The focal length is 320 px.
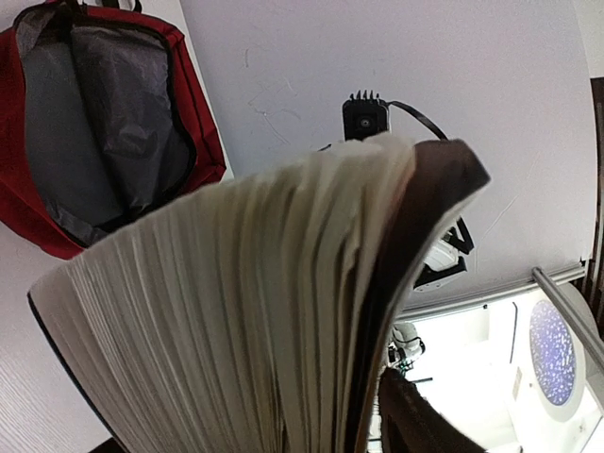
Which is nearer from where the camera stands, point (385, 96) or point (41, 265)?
point (41, 265)

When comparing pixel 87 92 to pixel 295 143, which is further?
pixel 295 143

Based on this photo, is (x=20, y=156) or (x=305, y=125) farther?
(x=305, y=125)

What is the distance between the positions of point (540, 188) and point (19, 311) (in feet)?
3.327

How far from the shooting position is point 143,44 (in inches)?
14.28

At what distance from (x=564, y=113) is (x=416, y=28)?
44.1 centimetres

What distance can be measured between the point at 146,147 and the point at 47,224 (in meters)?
0.181

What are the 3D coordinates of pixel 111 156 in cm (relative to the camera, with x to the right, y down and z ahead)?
(-22.8, -8.1, 35.4)

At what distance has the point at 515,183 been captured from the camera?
0.673 m

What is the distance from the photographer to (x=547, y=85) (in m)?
0.572

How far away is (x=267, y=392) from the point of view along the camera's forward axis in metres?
0.064

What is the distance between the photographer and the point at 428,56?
2.034 feet

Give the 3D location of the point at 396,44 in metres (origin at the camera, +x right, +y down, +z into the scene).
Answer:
(0.231, -0.395, 0.625)

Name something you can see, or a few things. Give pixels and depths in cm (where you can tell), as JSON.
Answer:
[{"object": "student bag", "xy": [104, 123], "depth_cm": 33.9}, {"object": "white table", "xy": [24, 401]}, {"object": "thick book", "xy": [236, 321], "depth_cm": 6.5}]

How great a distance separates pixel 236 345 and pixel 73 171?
351 millimetres

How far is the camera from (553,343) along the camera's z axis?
2.289m

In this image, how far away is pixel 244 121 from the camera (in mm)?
751

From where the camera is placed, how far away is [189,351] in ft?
0.212
